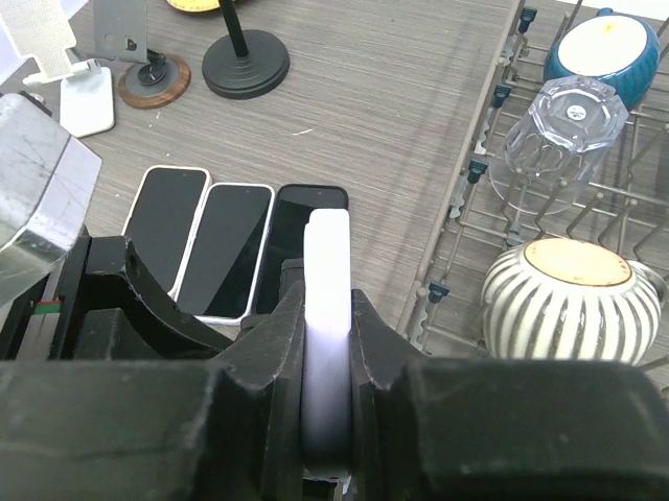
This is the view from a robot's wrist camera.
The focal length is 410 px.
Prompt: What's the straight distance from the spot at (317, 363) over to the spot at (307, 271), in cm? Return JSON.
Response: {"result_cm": 2.5}

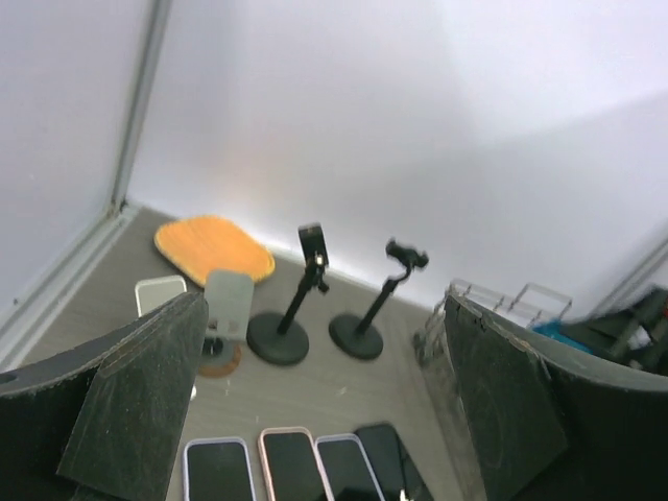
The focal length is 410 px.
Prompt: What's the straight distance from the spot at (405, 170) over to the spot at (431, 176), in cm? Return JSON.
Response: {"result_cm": 5.9}

